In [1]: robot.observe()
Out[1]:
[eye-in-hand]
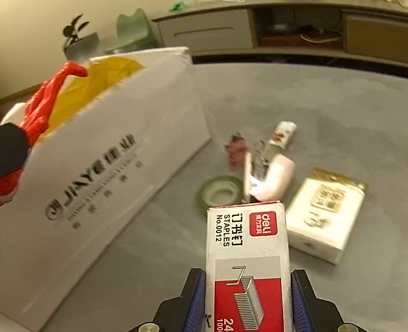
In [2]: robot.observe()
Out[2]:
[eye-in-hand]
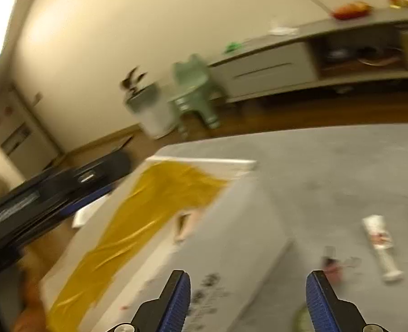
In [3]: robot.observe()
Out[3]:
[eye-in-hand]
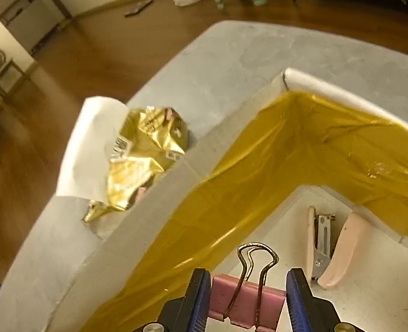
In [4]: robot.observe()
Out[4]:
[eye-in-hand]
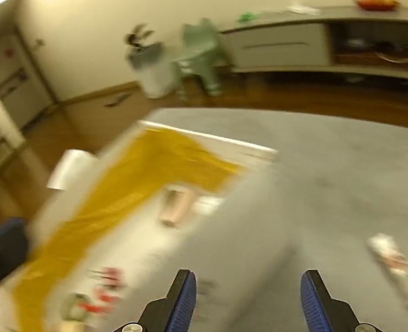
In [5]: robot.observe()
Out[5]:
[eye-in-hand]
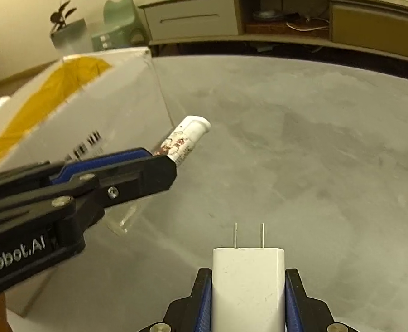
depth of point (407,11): 35 inches
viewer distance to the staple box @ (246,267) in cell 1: 4 inches
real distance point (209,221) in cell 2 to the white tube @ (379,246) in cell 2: 7 inches
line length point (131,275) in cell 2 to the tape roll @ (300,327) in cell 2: 11 inches
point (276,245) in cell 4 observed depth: 10 inches
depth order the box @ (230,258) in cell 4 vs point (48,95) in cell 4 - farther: point (48,95) in cell 4
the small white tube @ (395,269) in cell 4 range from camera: 8 inches
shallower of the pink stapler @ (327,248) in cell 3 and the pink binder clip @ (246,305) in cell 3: the pink binder clip
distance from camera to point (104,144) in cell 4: 82 inches
